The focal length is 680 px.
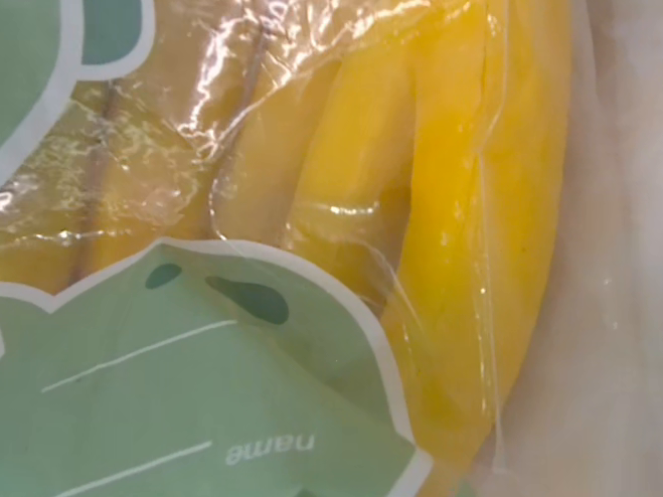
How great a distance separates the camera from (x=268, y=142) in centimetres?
16.7

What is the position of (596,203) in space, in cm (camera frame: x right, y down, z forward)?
(6.7, -1.1, 16.5)

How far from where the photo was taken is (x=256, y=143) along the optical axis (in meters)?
0.17

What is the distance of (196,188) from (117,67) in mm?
29

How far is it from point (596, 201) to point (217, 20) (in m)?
0.10

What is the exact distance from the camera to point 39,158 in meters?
0.17

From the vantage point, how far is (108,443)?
0.426 feet

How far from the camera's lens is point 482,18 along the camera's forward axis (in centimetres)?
14.2

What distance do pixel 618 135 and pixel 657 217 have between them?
2.5 centimetres

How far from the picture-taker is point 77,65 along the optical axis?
170 mm

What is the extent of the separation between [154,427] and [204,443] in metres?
0.01

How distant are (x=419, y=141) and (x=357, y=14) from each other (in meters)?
0.03

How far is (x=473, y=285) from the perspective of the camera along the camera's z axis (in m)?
0.14

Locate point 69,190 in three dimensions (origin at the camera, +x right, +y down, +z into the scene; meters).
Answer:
(-0.057, -0.010, 0.171)

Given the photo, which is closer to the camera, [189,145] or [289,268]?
[289,268]

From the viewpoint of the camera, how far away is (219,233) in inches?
6.68

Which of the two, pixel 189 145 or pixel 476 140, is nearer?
pixel 476 140

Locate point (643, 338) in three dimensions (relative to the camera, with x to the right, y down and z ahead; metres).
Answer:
(0.072, 0.019, 0.145)

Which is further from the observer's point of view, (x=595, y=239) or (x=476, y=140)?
(x=595, y=239)

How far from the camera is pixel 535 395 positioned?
0.16 m

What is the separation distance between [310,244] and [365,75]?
1.44 inches
